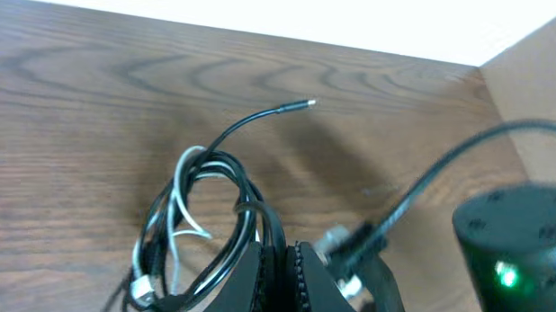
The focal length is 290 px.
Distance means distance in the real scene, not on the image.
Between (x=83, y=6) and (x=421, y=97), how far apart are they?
64.5 centimetres

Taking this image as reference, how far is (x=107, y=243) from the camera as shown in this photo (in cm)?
31.7

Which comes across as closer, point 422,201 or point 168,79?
point 168,79

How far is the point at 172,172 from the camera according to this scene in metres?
0.37

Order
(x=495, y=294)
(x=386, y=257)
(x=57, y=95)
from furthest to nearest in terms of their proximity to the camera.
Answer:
(x=386, y=257) > (x=57, y=95) > (x=495, y=294)

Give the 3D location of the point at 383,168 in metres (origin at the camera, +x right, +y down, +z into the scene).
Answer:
(0.190, 0.023, 0.523)

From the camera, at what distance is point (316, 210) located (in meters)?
0.44

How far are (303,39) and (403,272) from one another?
449 mm

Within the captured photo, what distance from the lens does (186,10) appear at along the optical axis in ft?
1.45

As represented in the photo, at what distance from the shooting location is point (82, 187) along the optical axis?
0.33m

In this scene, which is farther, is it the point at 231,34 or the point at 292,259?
the point at 231,34

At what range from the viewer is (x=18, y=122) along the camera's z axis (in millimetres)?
323

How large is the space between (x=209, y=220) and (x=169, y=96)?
17.9cm

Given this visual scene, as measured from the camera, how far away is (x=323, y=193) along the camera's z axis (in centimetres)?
45.2

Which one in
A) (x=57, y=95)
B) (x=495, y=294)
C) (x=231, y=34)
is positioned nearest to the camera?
(x=495, y=294)

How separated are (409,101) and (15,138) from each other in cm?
65.5

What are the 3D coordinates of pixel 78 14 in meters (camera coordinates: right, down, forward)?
(-0.269, -0.190, 0.393)

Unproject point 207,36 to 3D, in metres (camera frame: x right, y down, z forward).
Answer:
(-0.113, -0.192, 0.469)

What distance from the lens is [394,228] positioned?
0.48 m

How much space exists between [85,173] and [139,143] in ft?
0.22

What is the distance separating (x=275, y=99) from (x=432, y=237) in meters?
0.37

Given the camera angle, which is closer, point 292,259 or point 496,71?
point 292,259

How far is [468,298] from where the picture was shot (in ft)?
1.63
